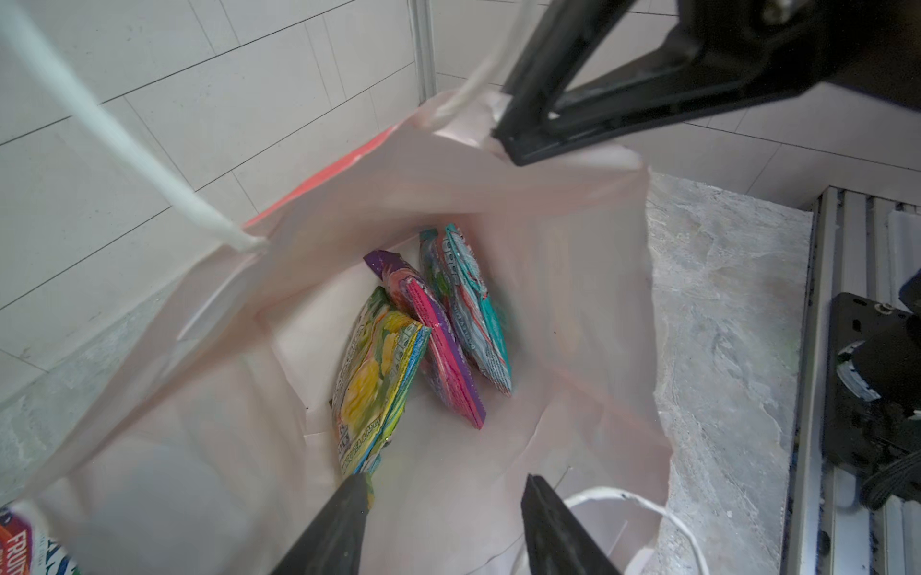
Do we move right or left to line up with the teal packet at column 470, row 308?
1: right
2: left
1

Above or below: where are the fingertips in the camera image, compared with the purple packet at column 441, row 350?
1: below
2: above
1

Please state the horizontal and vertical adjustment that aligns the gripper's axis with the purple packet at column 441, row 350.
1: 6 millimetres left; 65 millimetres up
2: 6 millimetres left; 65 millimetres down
2

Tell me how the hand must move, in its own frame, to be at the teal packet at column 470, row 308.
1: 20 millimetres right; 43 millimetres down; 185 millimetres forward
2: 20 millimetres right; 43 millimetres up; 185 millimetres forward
1

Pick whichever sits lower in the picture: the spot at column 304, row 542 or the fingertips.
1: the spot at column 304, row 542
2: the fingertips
1

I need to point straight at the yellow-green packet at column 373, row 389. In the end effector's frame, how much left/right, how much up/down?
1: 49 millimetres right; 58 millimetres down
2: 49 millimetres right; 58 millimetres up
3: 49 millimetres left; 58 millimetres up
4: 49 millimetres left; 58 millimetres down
4

